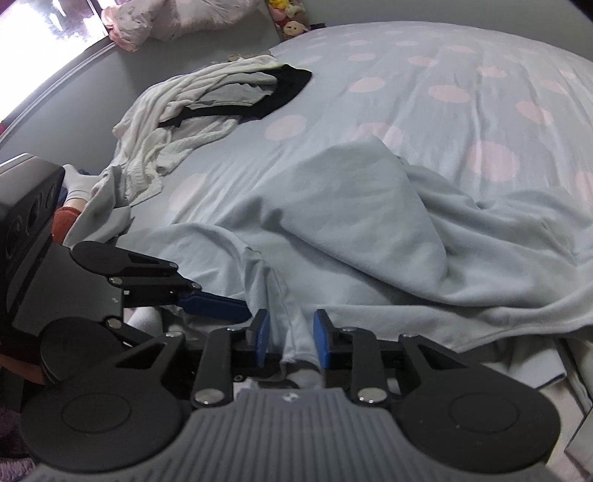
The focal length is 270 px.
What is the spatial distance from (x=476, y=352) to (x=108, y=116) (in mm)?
1691

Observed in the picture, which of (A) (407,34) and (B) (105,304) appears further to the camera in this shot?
(A) (407,34)

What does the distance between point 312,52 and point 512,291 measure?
32.12 inches

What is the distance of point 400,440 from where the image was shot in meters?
0.041

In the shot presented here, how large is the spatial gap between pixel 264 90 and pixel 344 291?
0.457 metres

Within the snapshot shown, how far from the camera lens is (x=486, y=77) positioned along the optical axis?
0.346 metres

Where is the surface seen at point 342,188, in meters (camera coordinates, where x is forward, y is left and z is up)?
(0.210, -0.040, 0.049)

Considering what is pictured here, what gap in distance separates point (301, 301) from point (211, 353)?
113 mm

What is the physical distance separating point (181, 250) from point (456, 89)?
0.473m

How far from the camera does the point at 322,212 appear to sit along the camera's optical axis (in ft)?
0.686

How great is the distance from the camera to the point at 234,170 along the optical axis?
1.184 feet

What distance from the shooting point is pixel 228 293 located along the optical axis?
0.751ft

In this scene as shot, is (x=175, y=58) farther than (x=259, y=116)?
Yes

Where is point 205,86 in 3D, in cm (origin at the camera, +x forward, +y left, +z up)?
(45.1, 16.7, 31.8)

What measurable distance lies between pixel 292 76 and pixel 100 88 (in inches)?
49.40

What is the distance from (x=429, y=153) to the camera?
0.263 meters

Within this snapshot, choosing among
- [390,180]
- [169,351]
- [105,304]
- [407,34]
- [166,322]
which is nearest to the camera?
[169,351]

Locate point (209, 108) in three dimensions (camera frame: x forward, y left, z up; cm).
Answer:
(43.9, 14.8, 25.6)

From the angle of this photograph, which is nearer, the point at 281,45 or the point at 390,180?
the point at 390,180

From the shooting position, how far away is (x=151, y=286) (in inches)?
6.58

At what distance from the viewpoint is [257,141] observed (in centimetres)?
39.4

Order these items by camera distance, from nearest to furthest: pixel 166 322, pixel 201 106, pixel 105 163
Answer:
pixel 166 322
pixel 201 106
pixel 105 163

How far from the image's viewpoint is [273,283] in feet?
0.599
